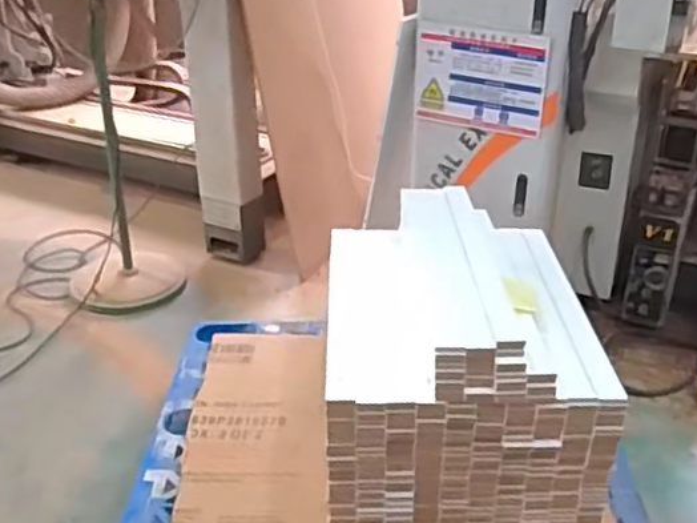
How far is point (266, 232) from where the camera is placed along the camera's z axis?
2.926 meters

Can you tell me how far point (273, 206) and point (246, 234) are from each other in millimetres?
147

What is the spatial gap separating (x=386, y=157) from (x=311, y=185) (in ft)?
1.741

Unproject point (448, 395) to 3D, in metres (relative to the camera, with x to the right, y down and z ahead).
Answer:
(0.191, 0.255, 1.508)

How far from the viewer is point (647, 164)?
7.466 ft

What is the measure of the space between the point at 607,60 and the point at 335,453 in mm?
1314

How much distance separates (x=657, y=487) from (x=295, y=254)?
1463mm

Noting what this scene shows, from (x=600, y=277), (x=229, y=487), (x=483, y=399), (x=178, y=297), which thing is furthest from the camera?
(x=178, y=297)

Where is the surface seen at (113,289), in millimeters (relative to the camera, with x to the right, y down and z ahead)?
(-799, 95, 2729)

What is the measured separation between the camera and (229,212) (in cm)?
289.9

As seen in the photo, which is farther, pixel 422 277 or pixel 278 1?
pixel 278 1

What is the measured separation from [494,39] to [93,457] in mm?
1548

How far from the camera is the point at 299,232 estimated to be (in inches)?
115.25

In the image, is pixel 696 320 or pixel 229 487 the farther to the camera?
pixel 696 320

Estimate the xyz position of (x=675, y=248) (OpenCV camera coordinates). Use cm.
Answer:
(95.8, -3.9, 231.1)

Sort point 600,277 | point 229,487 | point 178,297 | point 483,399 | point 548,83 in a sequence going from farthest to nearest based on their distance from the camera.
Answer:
point 178,297
point 600,277
point 548,83
point 229,487
point 483,399

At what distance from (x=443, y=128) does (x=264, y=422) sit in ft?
3.252

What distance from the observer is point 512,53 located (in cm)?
216.9

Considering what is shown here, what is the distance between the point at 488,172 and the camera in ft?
7.557

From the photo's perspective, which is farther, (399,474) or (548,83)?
(548,83)

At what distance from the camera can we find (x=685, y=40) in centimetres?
211.2

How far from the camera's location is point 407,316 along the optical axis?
1665 mm

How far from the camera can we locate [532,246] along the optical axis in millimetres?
2048
